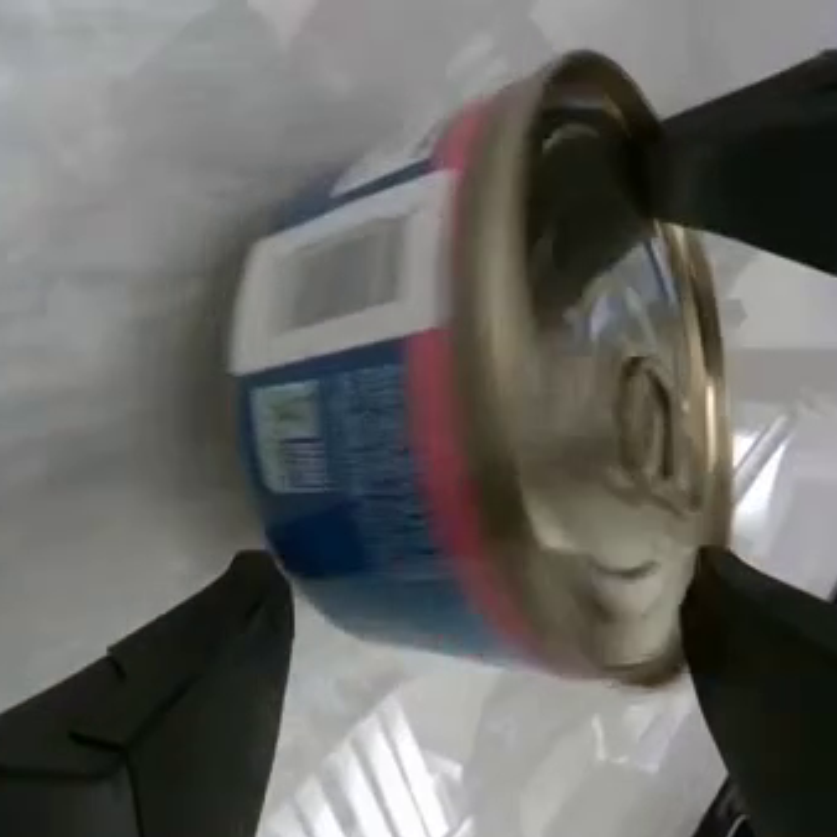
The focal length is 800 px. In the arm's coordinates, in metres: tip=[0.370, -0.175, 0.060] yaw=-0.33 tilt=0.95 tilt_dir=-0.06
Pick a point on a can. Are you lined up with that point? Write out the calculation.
Can: at (479, 347)
Where the gripper would land, going straight down: (485, 593)
Error right in the image ~ -0.015 m
Error up in the image ~ 0.034 m
Image right, in the arm's axes = (cos(yaw), sin(yaw)) = (cos(-0.33), sin(-0.33)) = (0.946, -0.324)
Image up, in the arm's axes = (-sin(yaw), cos(yaw)) = (0.324, 0.946)
Move = error right * image right + error up * image up = -0.015 * (0.946, -0.324) + 0.034 * (0.324, 0.946) = (-0.003, 0.037) m
Target = tip + move = (0.370, -0.175) + (-0.003, 0.037) = (0.367, -0.138) m
Distance to move = sqrt((-0.003)**2 + 0.037**2) = 0.037 m
Lined up (within 0.02 m)? 0.037 >= 0.02, so no
